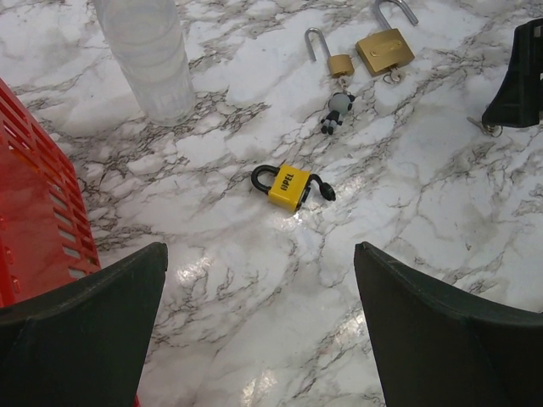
Pulled directly away from the camera, would the bottle @ (x=142, y=29) lead the way ahead of the brass padlock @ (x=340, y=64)? Format: JSON
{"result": "no"}
If depth keying removed only the more distant of the brass padlock and the bottle @ (x=142, y=29), would the bottle @ (x=142, y=29) stay in the picture? Format: JSON
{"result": "yes"}
Which side edge of the image does the brass padlock manage to be nearer to than the bottle @ (x=142, y=29), right or left? Format: JSON
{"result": "right"}
Seen from the wrist camera, if a straight sideways move brings the gripper against the bottle @ (x=142, y=29), which side of the bottle @ (x=142, y=29), right or left, gets touched? Format: JSON
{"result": "right"}
Is nudging the brass padlock to the left in the camera frame the way to close the gap between it and the gripper? Format: JSON
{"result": "yes"}
